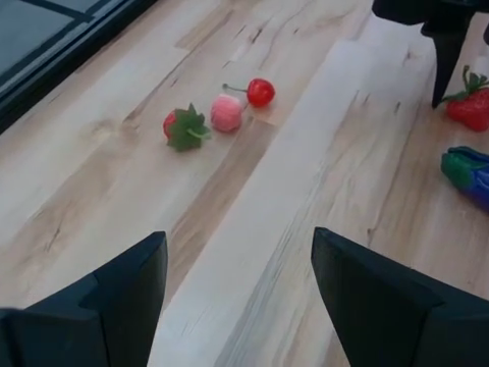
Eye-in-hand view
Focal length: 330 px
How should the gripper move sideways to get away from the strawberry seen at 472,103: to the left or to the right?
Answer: left
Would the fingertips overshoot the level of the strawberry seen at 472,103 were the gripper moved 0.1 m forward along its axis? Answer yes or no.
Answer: no
